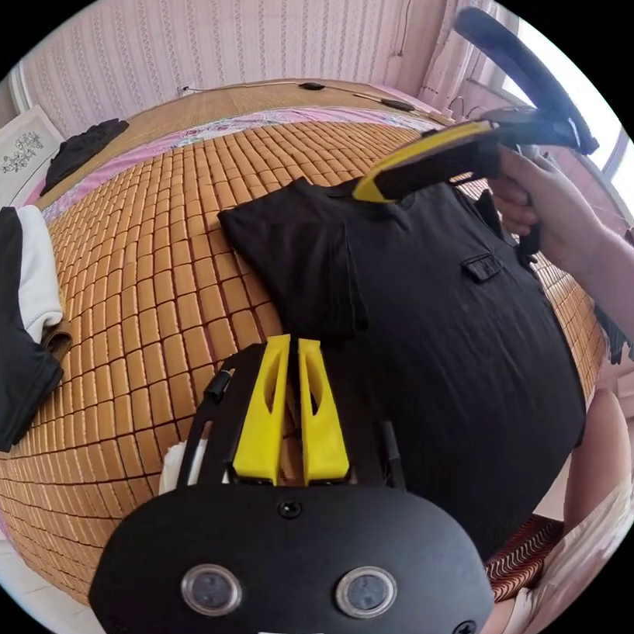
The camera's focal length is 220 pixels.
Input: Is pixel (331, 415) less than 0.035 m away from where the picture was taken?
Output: no
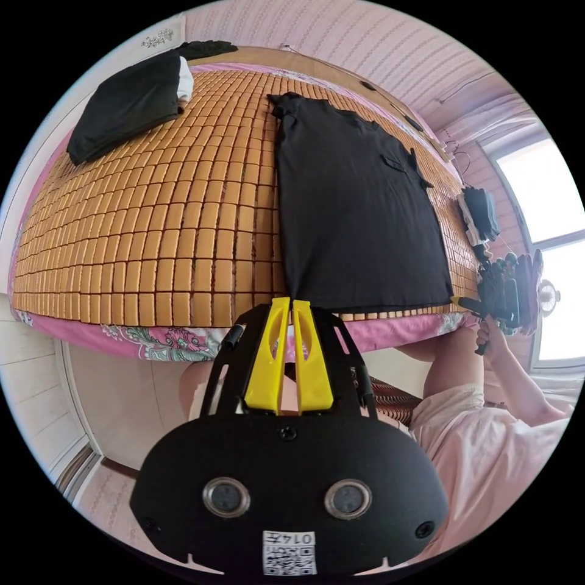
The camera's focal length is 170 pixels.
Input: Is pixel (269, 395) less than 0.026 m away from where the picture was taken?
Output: no
